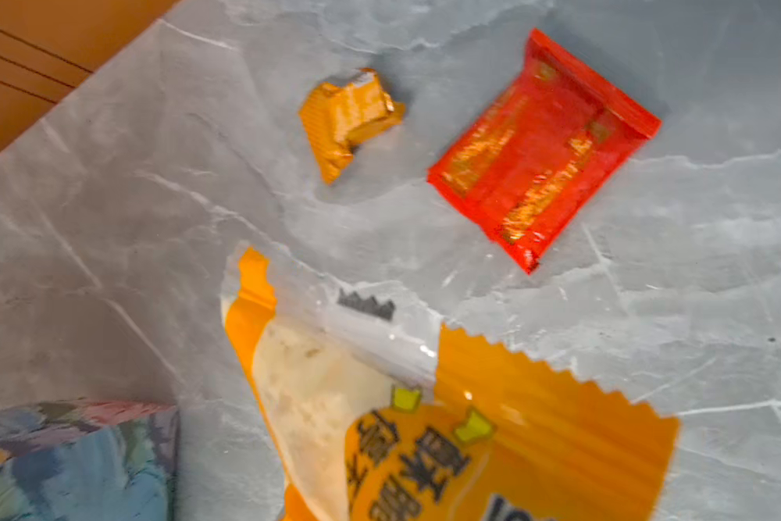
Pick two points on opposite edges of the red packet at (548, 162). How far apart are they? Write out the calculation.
Physical size: about 7.2 cm
Edges: (483, 113), (591, 194)
Apparent size = sqrt((591 - 483)^2 + (194 - 113)^2) = 135 px
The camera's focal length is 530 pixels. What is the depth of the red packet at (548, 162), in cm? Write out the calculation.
Depth = focal length * physical size / apparent size = 530 * 7.2 / 135 = 28.3 cm
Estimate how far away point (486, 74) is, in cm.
32.2
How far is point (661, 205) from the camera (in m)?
0.266
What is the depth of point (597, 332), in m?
0.276
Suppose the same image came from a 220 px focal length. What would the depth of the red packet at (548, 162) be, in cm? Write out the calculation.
Depth = focal length * physical size / apparent size = 220 * 7.2 / 135 = 11.7 cm
